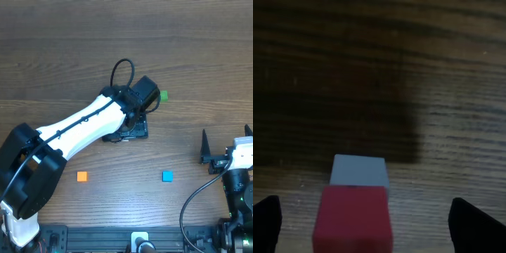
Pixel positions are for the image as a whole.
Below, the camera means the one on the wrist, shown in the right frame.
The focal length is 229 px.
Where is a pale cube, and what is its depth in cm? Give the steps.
Location: (360, 171)
Endpoints: (331, 169), (386, 171)
Apparent size = √((386 - 331)² + (171 - 169)²) = 55 px
True size ≈ 2.6 cm
Depth = focal length · true size / apparent size = 229 · 2.6 / 55 = 10.8 cm
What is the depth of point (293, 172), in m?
0.122
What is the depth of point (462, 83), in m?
0.108
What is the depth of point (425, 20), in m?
0.098
